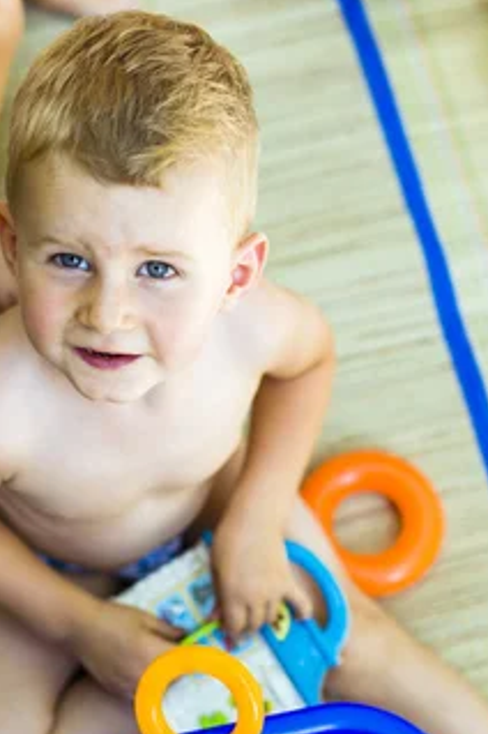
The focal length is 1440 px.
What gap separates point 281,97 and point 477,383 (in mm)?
315

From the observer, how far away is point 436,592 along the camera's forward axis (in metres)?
1.11

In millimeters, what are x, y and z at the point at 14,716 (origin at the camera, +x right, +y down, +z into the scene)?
(-154, 235, 952)

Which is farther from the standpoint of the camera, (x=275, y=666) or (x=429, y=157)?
(x=429, y=157)

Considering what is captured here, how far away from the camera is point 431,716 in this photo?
1009 mm

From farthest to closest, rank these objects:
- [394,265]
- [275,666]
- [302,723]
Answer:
[394,265] > [275,666] > [302,723]

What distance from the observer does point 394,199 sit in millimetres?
1266

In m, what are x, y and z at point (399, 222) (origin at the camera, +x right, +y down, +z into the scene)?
(0.13, -0.12, 1.26)

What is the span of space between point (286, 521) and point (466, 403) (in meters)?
0.26

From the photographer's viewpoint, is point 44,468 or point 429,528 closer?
point 44,468

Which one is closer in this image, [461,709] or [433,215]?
[461,709]

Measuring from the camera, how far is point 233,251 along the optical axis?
741 mm

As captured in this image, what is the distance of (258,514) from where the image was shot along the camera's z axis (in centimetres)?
96

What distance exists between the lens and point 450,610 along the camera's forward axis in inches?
43.4

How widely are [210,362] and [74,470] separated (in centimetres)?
11

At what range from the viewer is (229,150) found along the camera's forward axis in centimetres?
70

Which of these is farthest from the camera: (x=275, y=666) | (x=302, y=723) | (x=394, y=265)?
(x=394, y=265)

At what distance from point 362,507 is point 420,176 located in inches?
12.4

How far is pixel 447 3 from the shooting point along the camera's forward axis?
4.47ft

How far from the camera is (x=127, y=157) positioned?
2.17 ft

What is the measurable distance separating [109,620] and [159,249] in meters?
0.33

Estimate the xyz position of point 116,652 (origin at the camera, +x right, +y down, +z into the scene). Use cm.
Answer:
(-8, 19, 93)
